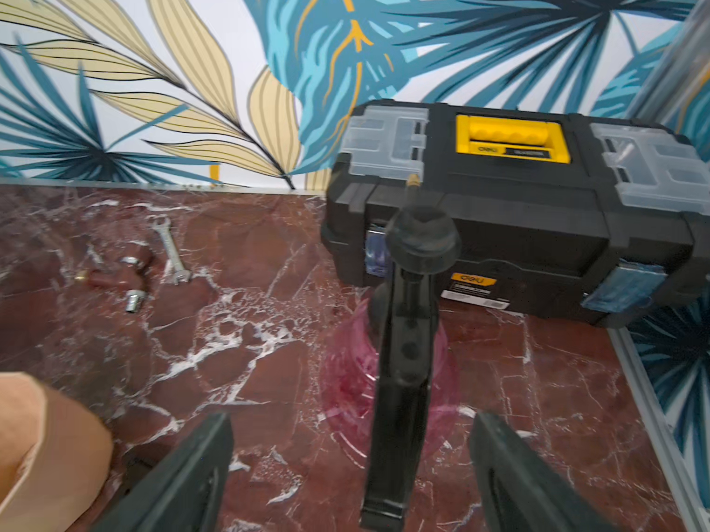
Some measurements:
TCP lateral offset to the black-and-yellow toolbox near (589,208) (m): 0.232 right
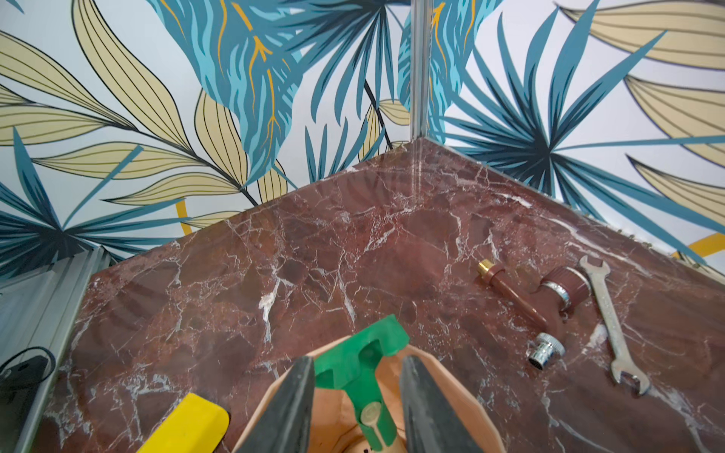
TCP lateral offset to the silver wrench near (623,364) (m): 0.246 right
